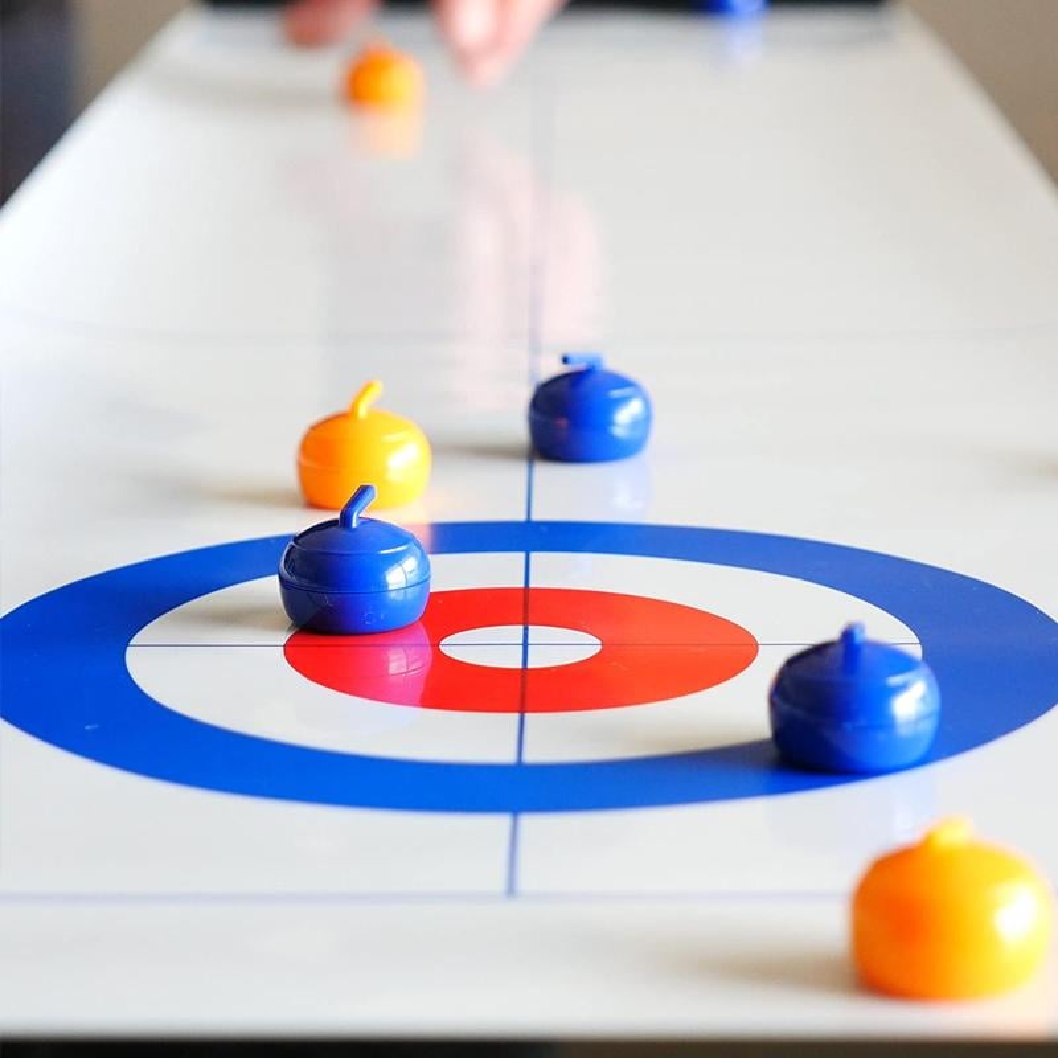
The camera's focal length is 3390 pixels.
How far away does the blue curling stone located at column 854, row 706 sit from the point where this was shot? Maybe 0.98 m.
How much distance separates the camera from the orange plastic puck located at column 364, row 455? The depth is 1.22 m.
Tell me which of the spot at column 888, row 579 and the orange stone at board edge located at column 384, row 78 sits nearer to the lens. The spot at column 888, row 579 is nearer the lens.
